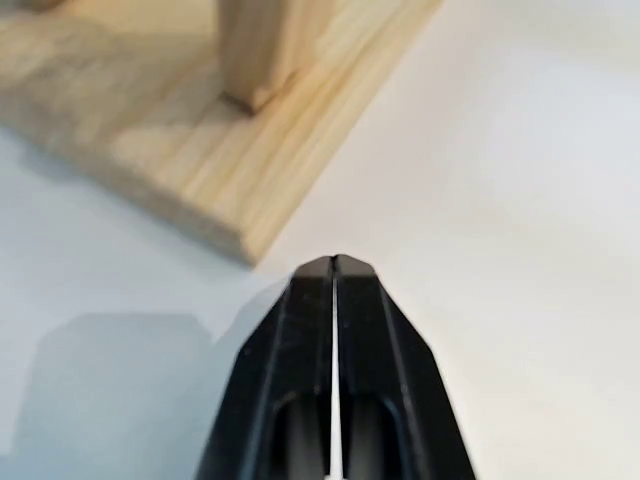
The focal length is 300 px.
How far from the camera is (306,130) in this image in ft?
0.36

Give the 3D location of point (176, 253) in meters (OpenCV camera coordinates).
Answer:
(-0.050, -0.001, 0.102)

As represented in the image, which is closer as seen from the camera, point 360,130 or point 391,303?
point 391,303

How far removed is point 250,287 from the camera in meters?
0.10

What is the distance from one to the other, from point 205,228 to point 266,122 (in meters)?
0.04

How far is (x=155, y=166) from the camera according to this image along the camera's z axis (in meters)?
0.10

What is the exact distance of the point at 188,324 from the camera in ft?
0.32

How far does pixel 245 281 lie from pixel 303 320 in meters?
0.04

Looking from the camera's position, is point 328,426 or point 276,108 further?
point 276,108

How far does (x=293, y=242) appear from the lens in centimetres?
10.8

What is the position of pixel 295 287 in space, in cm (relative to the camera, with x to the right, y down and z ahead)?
(-0.7, 0.8, 7.2)

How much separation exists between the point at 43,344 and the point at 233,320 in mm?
58

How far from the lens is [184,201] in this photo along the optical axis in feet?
0.32

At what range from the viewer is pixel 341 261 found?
0.273 feet

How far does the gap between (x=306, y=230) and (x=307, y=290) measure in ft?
0.14

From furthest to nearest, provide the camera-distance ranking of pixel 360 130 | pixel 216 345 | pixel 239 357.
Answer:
pixel 360 130, pixel 216 345, pixel 239 357

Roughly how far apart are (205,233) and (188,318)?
0.03 meters

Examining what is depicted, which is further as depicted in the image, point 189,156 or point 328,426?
point 189,156

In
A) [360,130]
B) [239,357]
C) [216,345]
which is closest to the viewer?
[239,357]

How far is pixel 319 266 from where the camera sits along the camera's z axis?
8.2 centimetres

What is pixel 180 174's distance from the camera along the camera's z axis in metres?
0.10

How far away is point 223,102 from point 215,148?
0.78 inches

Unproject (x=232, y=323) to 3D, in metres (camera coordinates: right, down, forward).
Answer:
(-0.030, 0.022, 0.098)
